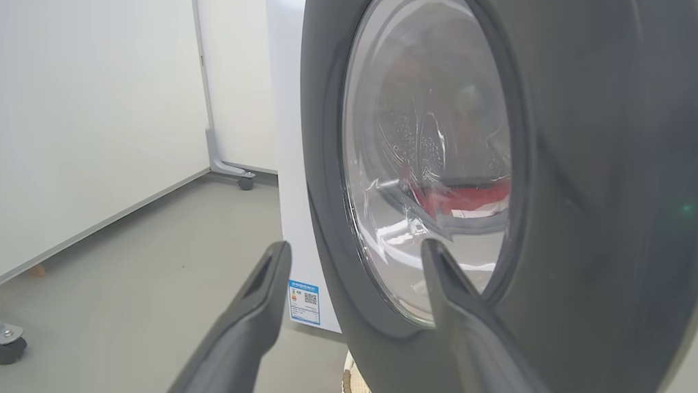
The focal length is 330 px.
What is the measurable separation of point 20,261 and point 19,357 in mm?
285

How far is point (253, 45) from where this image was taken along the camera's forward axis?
1.131m

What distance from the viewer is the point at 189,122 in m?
1.213

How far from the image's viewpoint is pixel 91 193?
0.932 m

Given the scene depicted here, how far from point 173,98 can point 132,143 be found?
8.24 inches

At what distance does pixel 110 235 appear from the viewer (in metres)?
1.029

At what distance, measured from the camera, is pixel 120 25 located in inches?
36.08

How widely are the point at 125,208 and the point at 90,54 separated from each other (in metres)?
0.446

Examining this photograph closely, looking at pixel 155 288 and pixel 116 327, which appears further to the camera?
pixel 155 288

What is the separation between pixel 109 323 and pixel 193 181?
810 mm

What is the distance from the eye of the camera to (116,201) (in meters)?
1.009

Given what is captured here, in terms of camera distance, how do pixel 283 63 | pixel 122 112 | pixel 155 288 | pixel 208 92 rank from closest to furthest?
pixel 283 63 → pixel 155 288 → pixel 122 112 → pixel 208 92

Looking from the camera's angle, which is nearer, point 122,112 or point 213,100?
point 122,112

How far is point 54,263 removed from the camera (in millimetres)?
890

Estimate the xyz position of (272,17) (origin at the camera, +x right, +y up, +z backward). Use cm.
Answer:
(-10.6, 24.8, -47.2)

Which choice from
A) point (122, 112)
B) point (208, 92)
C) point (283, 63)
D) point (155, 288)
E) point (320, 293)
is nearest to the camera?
point (283, 63)

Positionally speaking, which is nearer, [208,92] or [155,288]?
[155,288]

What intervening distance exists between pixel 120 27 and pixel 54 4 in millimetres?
170

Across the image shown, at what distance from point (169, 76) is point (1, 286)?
748 millimetres

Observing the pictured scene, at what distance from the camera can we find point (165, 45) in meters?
1.057

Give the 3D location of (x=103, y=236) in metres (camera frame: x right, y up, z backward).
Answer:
(-0.763, -0.124, -1.021)

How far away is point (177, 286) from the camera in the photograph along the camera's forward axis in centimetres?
83.2

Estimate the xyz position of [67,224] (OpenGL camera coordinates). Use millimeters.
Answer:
(-764, -74, -884)
